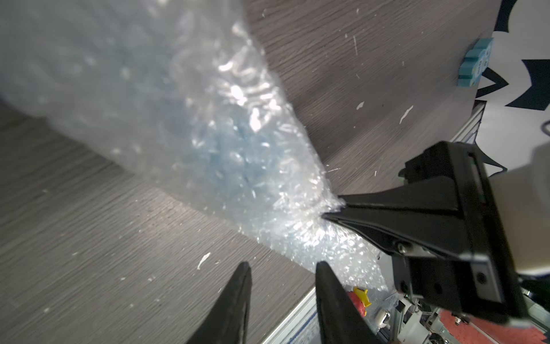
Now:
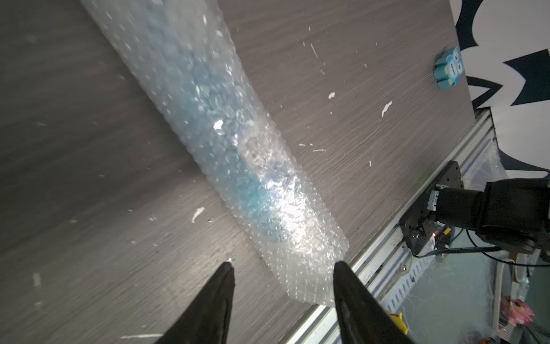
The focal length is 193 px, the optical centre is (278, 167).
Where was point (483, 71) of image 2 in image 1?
[500, 64]
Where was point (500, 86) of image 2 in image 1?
[506, 84]
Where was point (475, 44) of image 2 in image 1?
[507, 30]
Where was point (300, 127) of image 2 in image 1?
[320, 149]
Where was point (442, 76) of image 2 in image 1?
[466, 75]
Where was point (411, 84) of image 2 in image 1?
[436, 83]
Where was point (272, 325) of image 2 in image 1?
[267, 320]
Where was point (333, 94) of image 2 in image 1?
[361, 104]
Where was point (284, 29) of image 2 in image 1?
[327, 12]
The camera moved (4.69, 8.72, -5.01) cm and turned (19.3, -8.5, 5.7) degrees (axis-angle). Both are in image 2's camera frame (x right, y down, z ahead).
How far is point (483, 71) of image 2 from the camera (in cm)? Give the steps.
In image 1: (500, 64)
Lens distortion: small, but non-square pixels can throw off triangulation
Depth by eye ≈ 45.3 cm
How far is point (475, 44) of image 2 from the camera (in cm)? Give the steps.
In image 1: (507, 30)
Lens distortion: small, but non-square pixels can throw off triangulation
Depth by eye ≈ 43.9 cm
